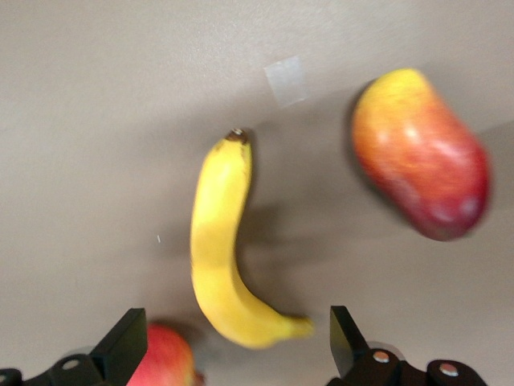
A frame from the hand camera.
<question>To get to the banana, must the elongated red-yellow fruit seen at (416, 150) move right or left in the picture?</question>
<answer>left</answer>
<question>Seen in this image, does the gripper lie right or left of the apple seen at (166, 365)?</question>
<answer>right</answer>
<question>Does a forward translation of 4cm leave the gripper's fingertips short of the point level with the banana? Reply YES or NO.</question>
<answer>YES</answer>
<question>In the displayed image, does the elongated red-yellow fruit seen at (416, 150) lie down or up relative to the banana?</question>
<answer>up</answer>
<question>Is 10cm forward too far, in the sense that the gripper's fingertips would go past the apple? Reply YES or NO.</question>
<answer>YES</answer>
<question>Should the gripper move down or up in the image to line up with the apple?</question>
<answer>down</answer>
